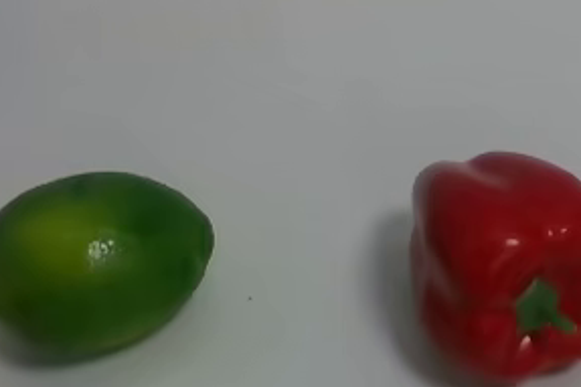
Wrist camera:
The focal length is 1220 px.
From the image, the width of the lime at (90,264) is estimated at 0.075 m.
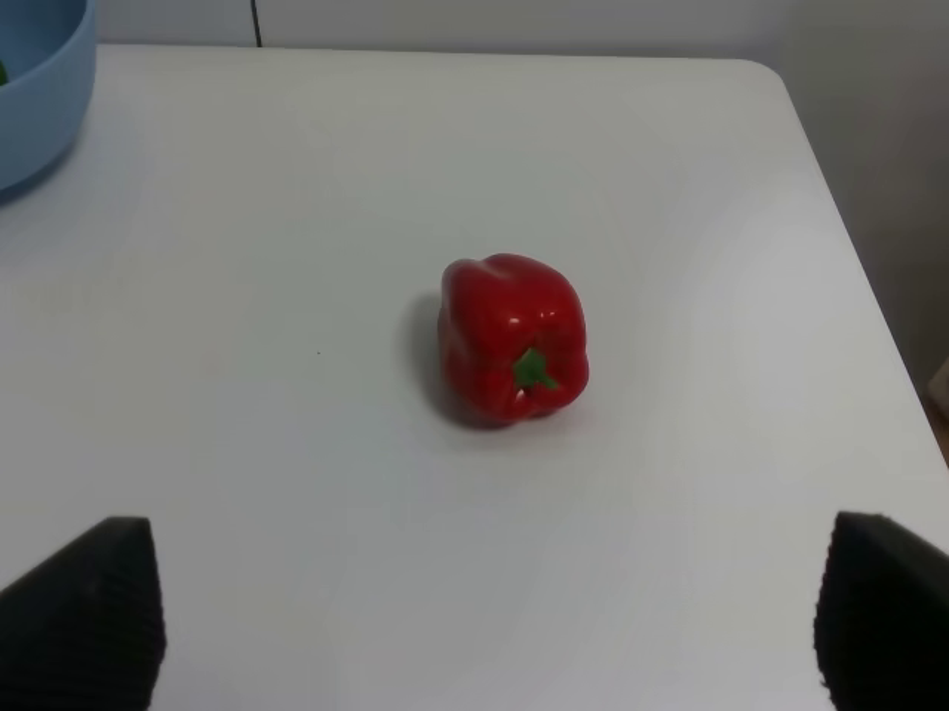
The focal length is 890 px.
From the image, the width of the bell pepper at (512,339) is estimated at 0.071 m.
